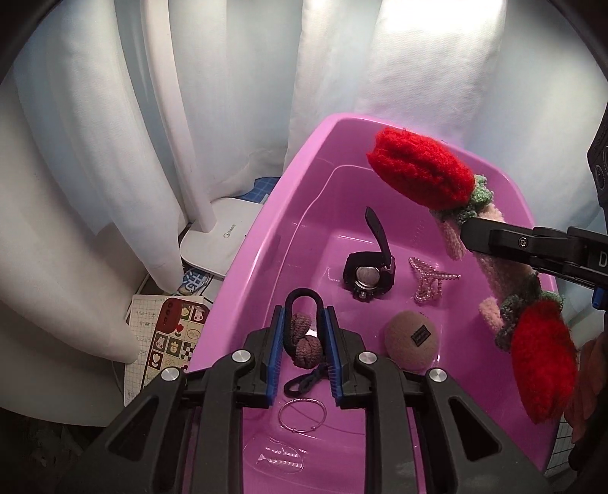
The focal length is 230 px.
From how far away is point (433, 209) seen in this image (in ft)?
0.38

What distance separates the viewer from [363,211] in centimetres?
32.2

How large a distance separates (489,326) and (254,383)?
237 millimetres

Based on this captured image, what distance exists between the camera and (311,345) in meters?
0.11

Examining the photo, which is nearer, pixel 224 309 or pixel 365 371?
pixel 365 371

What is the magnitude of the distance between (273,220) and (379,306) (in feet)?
0.73

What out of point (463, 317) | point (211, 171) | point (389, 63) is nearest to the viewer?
point (389, 63)

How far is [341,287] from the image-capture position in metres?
0.31

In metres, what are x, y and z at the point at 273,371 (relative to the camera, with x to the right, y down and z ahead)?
(-0.011, 0.042, 0.075)

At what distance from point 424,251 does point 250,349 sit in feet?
1.10

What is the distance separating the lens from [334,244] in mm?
352

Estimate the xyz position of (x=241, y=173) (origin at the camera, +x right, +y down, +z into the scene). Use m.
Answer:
(-0.103, -0.131, 0.358)

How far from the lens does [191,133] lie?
225mm

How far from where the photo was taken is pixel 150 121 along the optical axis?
18.1 centimetres

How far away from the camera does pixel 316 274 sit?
1.018 feet

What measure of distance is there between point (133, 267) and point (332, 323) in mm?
322

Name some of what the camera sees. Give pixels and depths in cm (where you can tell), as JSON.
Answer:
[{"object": "black watch", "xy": [369, 274], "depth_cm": 29.0}, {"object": "pink bin", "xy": [243, 274], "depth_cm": 11.5}, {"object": "beige round puff", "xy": [412, 340], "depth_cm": 23.5}, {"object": "pearl hair clip", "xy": [429, 281], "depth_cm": 30.3}, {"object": "brown knotted hair tie", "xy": [304, 342]}, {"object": "silver bangle", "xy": [302, 414]}]

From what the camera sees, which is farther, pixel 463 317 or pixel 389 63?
pixel 463 317
